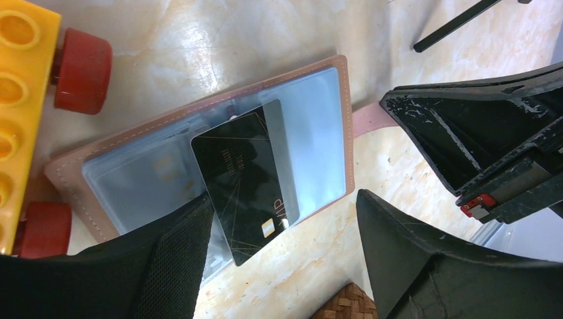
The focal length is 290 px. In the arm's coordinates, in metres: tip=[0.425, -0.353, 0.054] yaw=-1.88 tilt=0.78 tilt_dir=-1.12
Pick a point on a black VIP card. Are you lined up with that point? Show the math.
Black VIP card: at (231, 147)
Spot straight below the gripper: (266, 183)
Offset right in the image ≈ -0.021 m
Offset up in the image ≈ 0.026 m
Image right, in the arm's axes = (cos(yaw), sin(yaw)) = (cos(-1.88), sin(-1.88)) = (-0.304, -0.953)
Image up, in the arm's axes = (-sin(yaw), cos(yaw)) = (0.953, -0.304)
Move = offset right × image right + offset up × image up = -0.021 × (-0.304, -0.953) + 0.026 × (0.953, -0.304) = (0.031, 0.012) m
Target = tip + move = (0.425, -0.353) + (0.031, 0.012) = (0.456, -0.341) m
Length of the move = √(0.031² + 0.012²) = 0.033 m
Lined up (within 0.02 m)? 0.033 ≥ 0.02, so no
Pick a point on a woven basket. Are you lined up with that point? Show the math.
Woven basket: at (350, 305)
Spot straight below the gripper: (266, 183)
Offset right in the image ≈ 0.094 m
Offset up in the image ≈ -0.158 m
Image right, in the arm's axes = (cos(yaw), sin(yaw)) = (cos(-1.88), sin(-1.88)) = (-0.304, -0.953)
Image up, in the arm's axes = (-sin(yaw), cos(yaw)) = (0.953, -0.304)
Move = offset right × image right + offset up × image up = 0.094 × (-0.304, -0.953) + (-0.158) × (0.953, -0.304) = (-0.179, -0.042) m
Target = tip + move = (0.425, -0.353) + (-0.179, -0.042) = (0.246, -0.395) m
Length of the move = √((-0.179)² + (-0.042)²) = 0.184 m
Lined up (within 0.02 m)? 0.184 ≥ 0.02, so no
